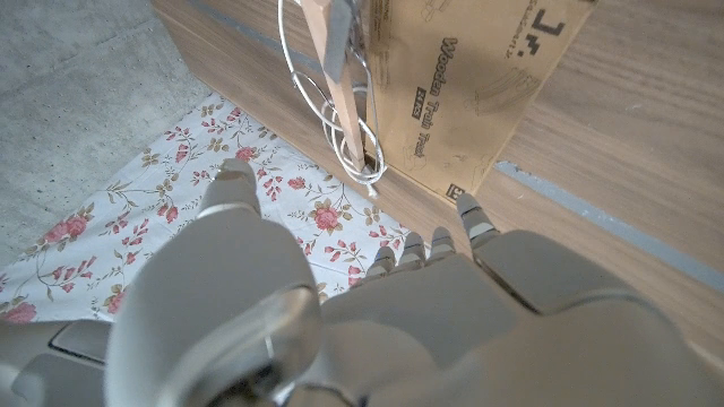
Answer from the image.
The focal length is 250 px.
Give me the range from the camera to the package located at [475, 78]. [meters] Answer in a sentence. Looking through the camera, the package located at [475, 78] is about 0.191 m away.
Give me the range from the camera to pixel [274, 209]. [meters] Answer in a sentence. Looking through the camera, pixel [274, 209] is about 0.605 m away.
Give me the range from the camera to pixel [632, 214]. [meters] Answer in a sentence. Looking through the camera, pixel [632, 214] is about 0.244 m away.
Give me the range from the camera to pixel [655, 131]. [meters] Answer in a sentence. Looking through the camera, pixel [655, 131] is about 0.195 m away.
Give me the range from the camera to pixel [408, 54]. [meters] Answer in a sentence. Looking through the camera, pixel [408, 54] is about 0.212 m away.
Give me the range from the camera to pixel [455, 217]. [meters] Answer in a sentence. Looking through the camera, pixel [455, 217] is about 0.423 m away.
